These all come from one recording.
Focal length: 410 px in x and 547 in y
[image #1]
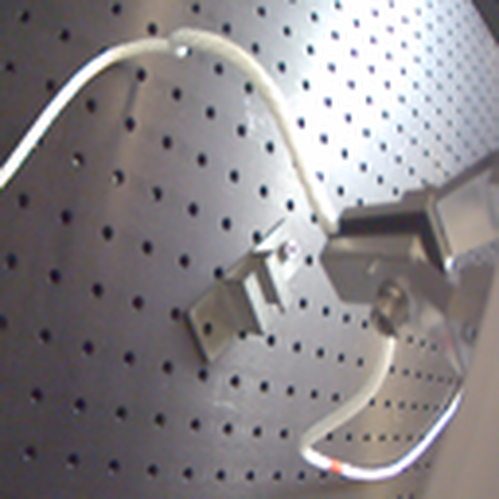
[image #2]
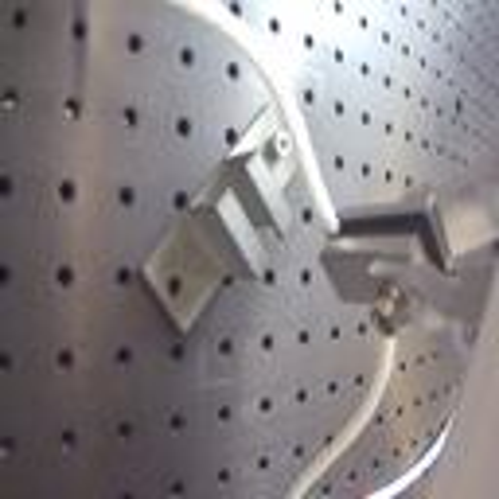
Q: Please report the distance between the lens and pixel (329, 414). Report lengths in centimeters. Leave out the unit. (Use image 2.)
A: 23.2
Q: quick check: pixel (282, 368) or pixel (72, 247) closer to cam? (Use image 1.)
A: pixel (72, 247)
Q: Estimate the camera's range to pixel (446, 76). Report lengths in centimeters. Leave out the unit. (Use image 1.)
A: 43.5
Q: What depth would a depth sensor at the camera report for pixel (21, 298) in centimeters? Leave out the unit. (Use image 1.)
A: 19.0
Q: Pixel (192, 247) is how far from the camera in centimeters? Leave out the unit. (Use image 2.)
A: 17.5
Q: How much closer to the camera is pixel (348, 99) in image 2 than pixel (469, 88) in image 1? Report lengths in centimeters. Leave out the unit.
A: 23.8
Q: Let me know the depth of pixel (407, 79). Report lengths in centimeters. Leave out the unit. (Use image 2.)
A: 27.3
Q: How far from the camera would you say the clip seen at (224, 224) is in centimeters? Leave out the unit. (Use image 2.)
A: 15.6
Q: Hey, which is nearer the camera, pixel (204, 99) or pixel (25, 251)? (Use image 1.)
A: pixel (25, 251)
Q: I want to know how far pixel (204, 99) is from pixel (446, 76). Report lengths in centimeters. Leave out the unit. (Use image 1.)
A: 32.8
